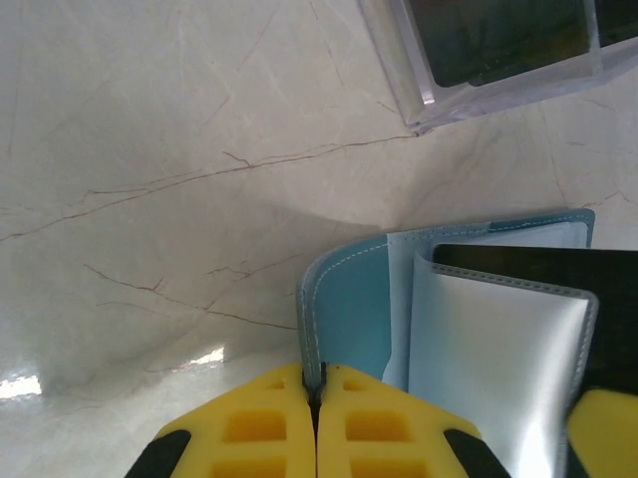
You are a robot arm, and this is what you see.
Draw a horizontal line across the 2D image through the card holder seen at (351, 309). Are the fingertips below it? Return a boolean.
True.
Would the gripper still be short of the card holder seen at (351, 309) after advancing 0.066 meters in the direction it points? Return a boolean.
False
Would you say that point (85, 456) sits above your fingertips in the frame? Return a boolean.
False.
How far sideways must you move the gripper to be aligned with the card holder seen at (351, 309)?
Right by 0.011 meters.
